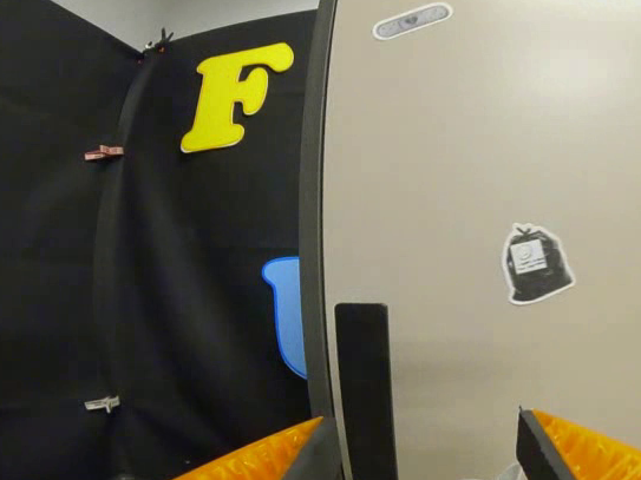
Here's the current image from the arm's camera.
Seen from the camera, which is farther off, pixel (262, 25) or pixel (555, 106)?
=> Pixel (262, 25).
Seen from the camera, which is farther off, pixel (210, 256) or the cabinet door seen at (583, 168)?
=> Pixel (210, 256).
Seen from the camera, which is farther off, pixel (287, 99) or pixel (447, 214)?
=> Pixel (287, 99).
Depth of the dark handle seen at (366, 394) from the viewer? (Unit: metres)
=> ~0.217 m.
What's the 3D distance pixel (555, 106) to pixel (210, 256)? (Unit: metres)
=> ~0.714 m.
